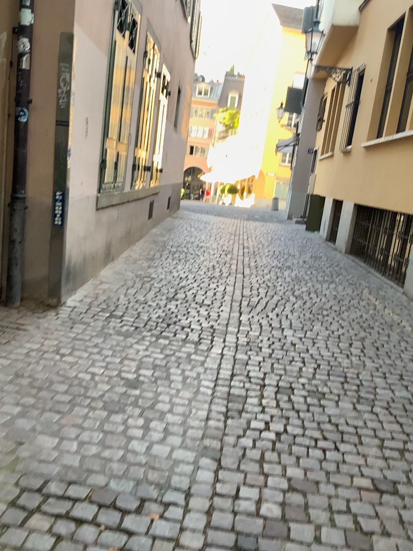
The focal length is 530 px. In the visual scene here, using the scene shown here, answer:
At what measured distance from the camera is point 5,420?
8.02ft

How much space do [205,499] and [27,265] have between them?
2765 mm

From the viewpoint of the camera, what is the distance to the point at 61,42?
3.96 m

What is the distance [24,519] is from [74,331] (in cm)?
199

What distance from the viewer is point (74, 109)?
411 cm

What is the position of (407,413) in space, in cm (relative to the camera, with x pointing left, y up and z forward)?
(-117, -80, 306)

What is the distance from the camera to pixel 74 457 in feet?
7.32

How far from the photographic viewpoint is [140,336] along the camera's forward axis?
12.7ft

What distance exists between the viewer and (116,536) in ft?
5.93

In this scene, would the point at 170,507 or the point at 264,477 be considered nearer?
the point at 170,507

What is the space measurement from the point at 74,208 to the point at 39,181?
15.4 inches

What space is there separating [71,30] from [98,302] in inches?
84.3

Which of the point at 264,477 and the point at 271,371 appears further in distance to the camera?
the point at 271,371

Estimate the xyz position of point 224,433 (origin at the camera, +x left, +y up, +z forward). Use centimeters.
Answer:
(-9, -78, 262)

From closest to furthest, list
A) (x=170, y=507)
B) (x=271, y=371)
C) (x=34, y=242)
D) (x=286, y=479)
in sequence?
(x=170, y=507), (x=286, y=479), (x=271, y=371), (x=34, y=242)

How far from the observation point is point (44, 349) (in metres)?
3.34

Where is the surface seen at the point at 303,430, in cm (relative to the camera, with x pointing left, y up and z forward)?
(-50, -80, 272)

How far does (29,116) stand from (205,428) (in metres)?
2.71

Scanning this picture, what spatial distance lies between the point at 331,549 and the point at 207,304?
3.19m

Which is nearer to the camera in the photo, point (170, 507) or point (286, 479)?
point (170, 507)

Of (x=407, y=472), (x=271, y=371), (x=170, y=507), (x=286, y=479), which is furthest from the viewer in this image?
(x=271, y=371)

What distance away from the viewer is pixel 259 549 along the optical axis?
183cm

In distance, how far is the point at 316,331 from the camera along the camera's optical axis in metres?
4.47
